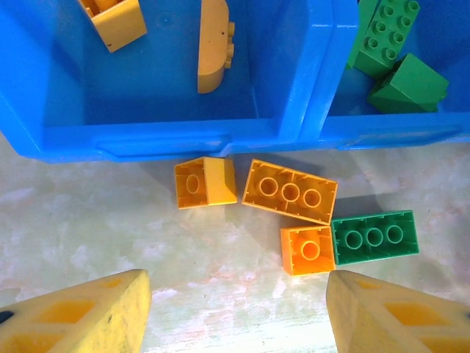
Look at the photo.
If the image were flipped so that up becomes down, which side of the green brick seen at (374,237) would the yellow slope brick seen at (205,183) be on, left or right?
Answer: left
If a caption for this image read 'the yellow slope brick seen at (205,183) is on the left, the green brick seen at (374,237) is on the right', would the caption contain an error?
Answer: no
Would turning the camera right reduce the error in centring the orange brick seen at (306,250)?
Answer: yes
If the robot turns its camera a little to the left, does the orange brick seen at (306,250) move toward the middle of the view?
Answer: no
